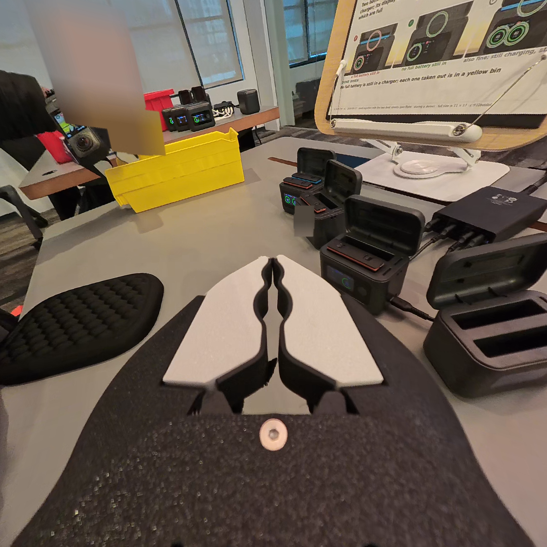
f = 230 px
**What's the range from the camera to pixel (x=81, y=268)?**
Its depth is about 0.397 m.

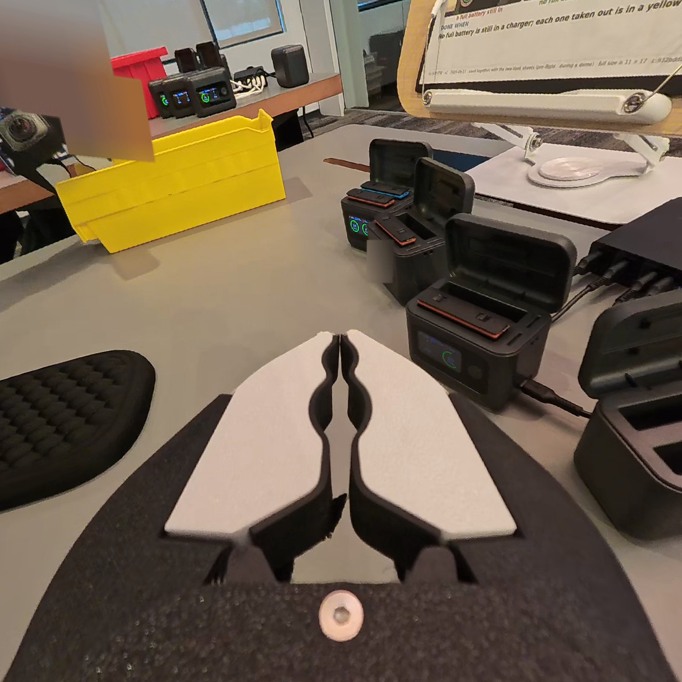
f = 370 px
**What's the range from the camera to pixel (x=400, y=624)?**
Its depth is about 0.047 m.

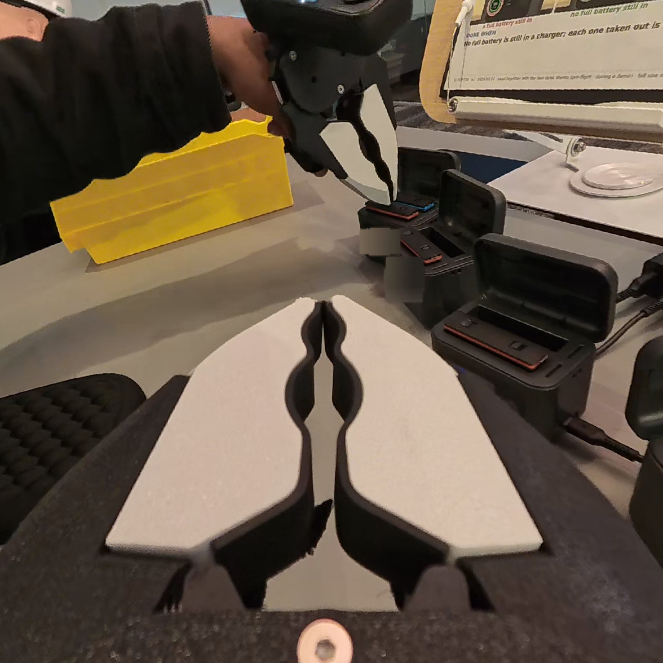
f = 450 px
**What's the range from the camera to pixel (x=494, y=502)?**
Its depth is about 0.070 m.

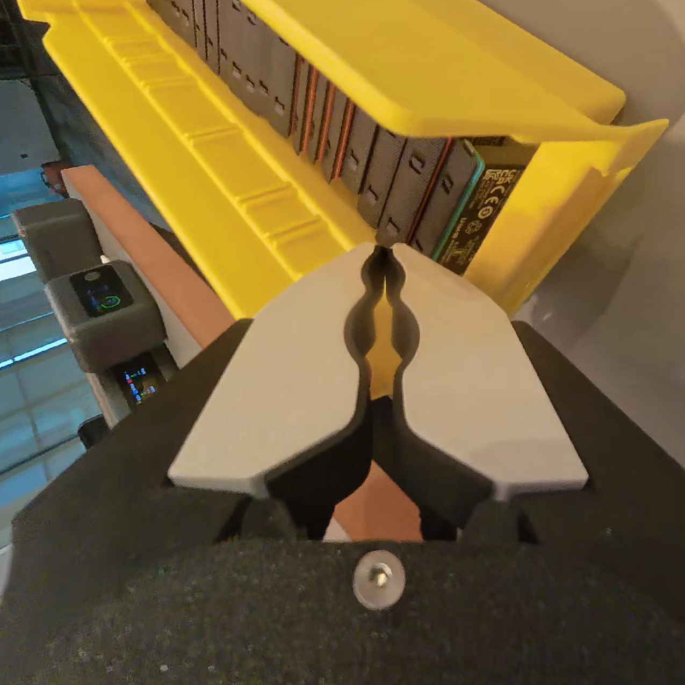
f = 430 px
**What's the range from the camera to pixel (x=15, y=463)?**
Its depth is about 4.339 m.

